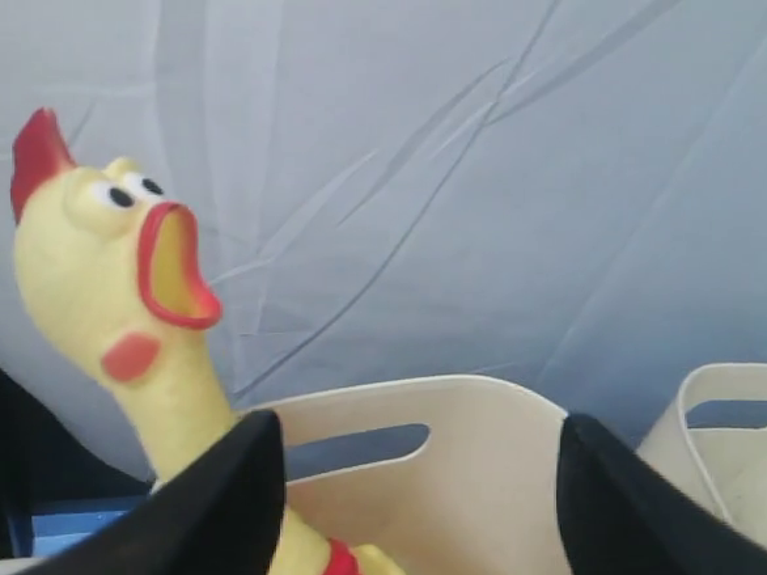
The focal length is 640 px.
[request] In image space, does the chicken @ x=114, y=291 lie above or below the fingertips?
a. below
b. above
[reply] b.
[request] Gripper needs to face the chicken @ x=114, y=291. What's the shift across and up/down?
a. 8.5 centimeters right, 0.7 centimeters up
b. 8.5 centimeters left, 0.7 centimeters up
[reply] b.
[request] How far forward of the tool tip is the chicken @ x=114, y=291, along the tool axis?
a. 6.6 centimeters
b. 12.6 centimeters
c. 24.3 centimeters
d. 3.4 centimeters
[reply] a.
